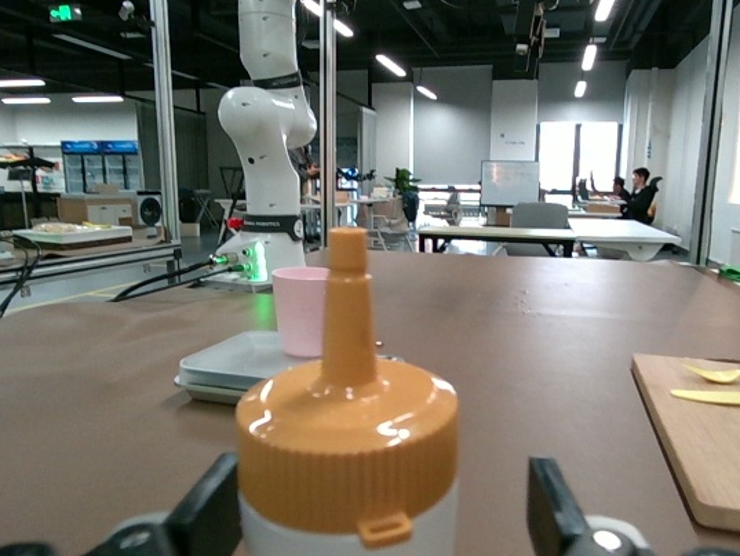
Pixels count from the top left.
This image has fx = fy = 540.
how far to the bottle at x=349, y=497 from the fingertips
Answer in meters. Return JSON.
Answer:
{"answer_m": 0.049}
